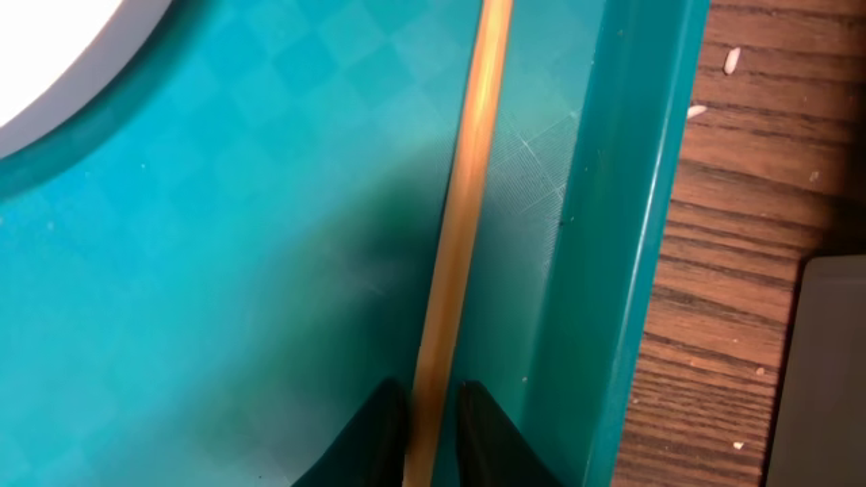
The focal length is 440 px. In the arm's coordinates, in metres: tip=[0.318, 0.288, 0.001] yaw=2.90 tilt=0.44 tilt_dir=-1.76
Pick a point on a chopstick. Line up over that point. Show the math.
Chopstick: at (467, 177)
Spot straight below the gripper: (428, 397)
Offset right in the picture ≈ 0.008 m
Offset up in the picture ≈ 0.049 m
Picture right, in the arm's axes = (cos(yaw), sin(yaw)) = (cos(2.90), sin(2.90)) = (-0.971, 0.239)
Picture up, in the arm's axes = (-sin(yaw), cos(yaw)) = (-0.239, -0.971)
Move = offset right · picture right + offset up · picture up = 0.008 · (-0.971, 0.239) + 0.049 · (-0.239, -0.971) = (-0.019, -0.046) m
Target = tip + move = (0.318, 0.288) + (-0.019, -0.046) = (0.299, 0.242) m
Length of the move = √((-0.019)² + (-0.046)²) = 0.050 m
Lined up before the move (within 0.02 m)? 0.050 ≥ 0.02, so no
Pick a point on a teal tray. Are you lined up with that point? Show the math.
Teal tray: at (204, 298)
Spot straight below the gripper: (428, 397)
Offset right in the picture ≈ -0.054 m
Offset up in the picture ≈ 0.021 m
Picture right, in the arm's axes = (cos(yaw), sin(yaw)) = (cos(2.90), sin(2.90)) = (-0.971, 0.239)
Picture up, in the arm's axes = (-sin(yaw), cos(yaw)) = (-0.239, -0.971)
Move = offset right · picture right + offset up · picture up = -0.054 · (-0.971, 0.239) + 0.021 · (-0.239, -0.971) = (0.047, -0.033) m
Target = tip + move = (0.318, 0.288) + (0.047, -0.033) = (0.365, 0.255) m
Length of the move = √(0.047² + (-0.033)²) = 0.057 m
Lined up (within 0.02 m)? 0.057 ≥ 0.02, so no
